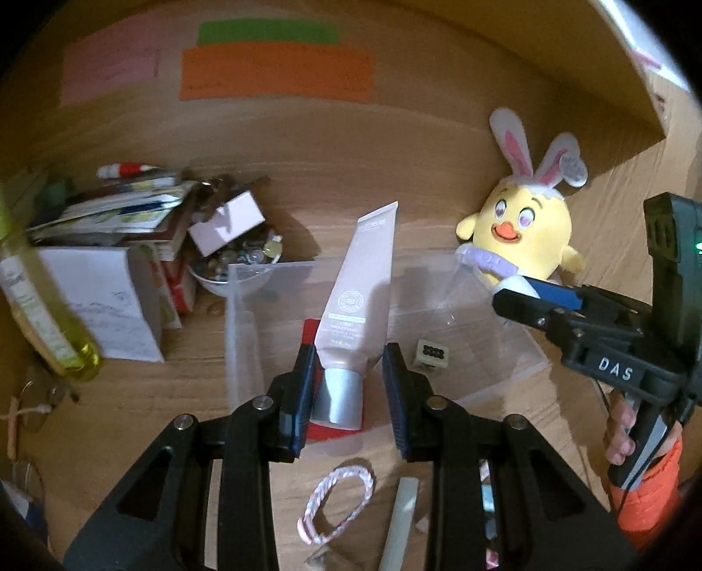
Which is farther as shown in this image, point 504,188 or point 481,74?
point 504,188

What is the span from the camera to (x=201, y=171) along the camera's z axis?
0.25 meters

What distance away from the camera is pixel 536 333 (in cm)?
31.8

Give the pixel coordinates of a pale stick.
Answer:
(402, 518)

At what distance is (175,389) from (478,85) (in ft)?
1.61

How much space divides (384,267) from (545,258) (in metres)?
0.27

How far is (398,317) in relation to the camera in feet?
1.01

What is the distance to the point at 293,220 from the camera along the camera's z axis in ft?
1.09

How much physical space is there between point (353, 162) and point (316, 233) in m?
0.11

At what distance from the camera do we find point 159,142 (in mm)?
209

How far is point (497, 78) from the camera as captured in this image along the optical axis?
9.74 inches

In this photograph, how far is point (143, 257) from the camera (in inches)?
6.83

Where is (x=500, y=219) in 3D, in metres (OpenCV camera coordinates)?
(0.203, -0.088, 0.318)

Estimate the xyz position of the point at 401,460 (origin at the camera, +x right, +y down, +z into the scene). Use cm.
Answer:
(4.2, 14.6, 18.6)

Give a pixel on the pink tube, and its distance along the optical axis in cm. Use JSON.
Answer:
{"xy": [360, 293], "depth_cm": 13.6}

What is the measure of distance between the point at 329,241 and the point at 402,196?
11.8 cm

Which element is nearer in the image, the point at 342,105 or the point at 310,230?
the point at 342,105

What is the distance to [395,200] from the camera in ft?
1.16

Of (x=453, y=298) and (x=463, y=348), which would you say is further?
(x=453, y=298)
